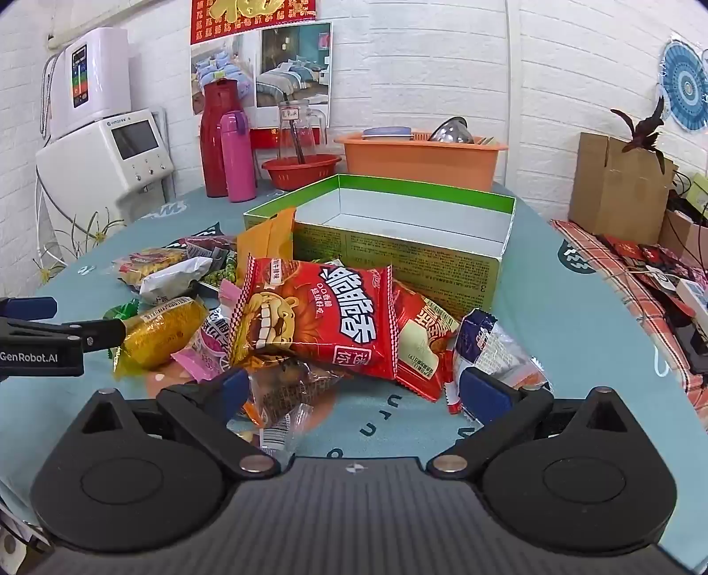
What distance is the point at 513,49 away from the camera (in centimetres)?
58.8

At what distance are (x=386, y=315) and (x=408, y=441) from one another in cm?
8.2

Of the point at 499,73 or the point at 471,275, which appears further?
the point at 499,73

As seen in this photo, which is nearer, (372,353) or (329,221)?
(372,353)

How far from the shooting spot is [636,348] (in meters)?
0.227

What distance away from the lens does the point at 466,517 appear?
4.1 centimetres

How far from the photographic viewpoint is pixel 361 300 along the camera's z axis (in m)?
0.215

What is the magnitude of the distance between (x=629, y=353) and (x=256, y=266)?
1.101 ft

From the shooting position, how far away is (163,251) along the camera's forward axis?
39.1 cm

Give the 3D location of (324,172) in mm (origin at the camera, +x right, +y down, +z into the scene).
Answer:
(-71, -254, 700)

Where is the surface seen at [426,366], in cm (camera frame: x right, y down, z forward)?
(4.7, 5.4, 21.5)

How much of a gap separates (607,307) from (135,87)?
1.245 m

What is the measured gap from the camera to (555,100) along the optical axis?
637 millimetres

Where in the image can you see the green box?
(416, 261)

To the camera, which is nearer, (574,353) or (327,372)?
(327,372)

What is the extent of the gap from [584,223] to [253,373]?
2.819 ft

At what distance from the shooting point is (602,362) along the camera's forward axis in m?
0.221

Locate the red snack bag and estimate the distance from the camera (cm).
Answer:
[327, 319], 20.3 cm

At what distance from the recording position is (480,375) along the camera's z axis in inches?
4.48
